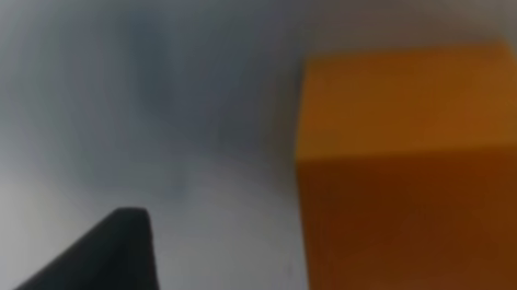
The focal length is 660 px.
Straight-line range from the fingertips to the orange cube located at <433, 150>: 0.03 metres.
